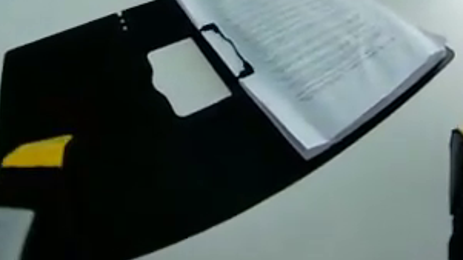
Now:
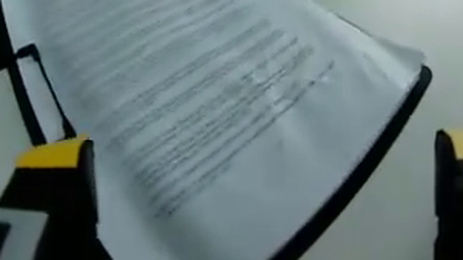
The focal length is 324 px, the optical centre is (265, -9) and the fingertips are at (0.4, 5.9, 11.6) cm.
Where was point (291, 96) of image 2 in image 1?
[370, 52]
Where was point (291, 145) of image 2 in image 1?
[370, 74]
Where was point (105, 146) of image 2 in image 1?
[271, 70]
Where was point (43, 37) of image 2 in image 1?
[220, 19]
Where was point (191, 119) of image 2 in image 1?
[319, 59]
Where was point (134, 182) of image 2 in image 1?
[289, 86]
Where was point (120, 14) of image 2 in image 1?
[272, 8]
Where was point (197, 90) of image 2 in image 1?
[323, 46]
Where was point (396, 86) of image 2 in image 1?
[426, 53]
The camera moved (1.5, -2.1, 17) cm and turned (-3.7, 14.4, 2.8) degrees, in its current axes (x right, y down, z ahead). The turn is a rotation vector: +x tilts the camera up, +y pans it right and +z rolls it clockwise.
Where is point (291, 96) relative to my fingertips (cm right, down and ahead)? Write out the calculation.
In image 1: (370, 52)
Lens distortion: small
Without the rotation = (370, 52) rotated by (3.7, -14.4, -2.8) degrees = (287, 25)
Shift in y = 25 − 96 = -71 px
Pixels from centre = 25 − (-9) = 34 px
Depth = (focal length × move down − pixels from centre × move ahead) / shift = (324 × (-2.1) − 34 × 17) / (-71) = (-680.4 − 578) / (-71) = -1258.4 / (-71) = 17.7 cm
Right of the camera ≈ 1.5 cm
Down from the camera ≈ 6.0 cm
From the fingertips = (right, down, depth) − fingertips = (1.5, 6.0, 17.7) − (0.4, 5.9, 11.6) = (1.1, 0.1, 6.1) cm
Between the fingers? no
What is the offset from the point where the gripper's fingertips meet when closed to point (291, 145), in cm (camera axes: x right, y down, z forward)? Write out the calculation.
In image 1: (370, 74)
Lens distortion: too large to triangulate
Estimated depth ≈ 15.1 cm
Right of the camera ≈ 1.3 cm
Down from the camera ≈ 7.8 cm
From the fingertips = (right, down, depth) − fingertips = (1.3, 7.8, 15.1) − (0.4, 5.9, 11.6) = (0.9, 1.9, 3.5) cm
Between the fingers? no
